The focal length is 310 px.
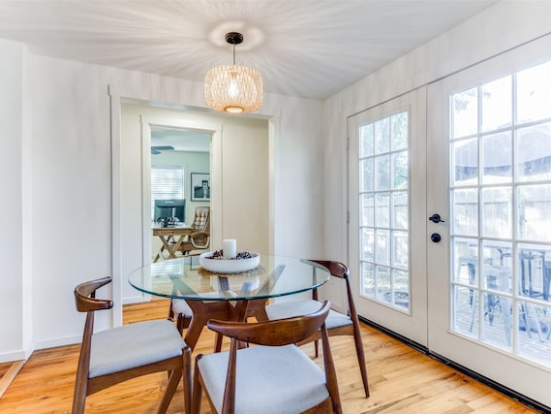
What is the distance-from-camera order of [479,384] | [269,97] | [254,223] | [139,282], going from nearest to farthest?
[139,282] < [479,384] < [269,97] < [254,223]

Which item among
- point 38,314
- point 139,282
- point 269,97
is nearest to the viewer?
point 139,282

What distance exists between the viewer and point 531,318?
1694 mm

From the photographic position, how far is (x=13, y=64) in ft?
6.91

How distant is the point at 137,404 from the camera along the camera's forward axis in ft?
5.48

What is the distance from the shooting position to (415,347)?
91.9 inches

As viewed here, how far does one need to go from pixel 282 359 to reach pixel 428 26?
219cm

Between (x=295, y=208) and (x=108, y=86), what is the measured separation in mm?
2068

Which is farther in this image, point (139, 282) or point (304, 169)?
point (304, 169)

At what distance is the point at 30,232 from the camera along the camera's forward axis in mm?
2269

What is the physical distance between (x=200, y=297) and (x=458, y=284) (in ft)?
5.54

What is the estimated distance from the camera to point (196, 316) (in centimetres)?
164

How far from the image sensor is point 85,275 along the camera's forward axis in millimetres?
2450

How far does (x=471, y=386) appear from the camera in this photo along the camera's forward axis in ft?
6.09

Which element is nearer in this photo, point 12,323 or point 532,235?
point 532,235

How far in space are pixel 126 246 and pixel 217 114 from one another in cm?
193

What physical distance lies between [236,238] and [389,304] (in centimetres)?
216

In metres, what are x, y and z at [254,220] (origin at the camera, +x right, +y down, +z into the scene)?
(-0.30, 0.19, 4.23)

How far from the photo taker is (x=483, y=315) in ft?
6.27

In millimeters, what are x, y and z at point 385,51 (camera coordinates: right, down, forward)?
(837, -1179, 2358)

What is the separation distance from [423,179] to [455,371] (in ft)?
4.24

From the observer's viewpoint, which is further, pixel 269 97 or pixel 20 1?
pixel 269 97

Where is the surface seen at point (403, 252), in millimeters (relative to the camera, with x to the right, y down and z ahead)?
(1020, 364, 2485)
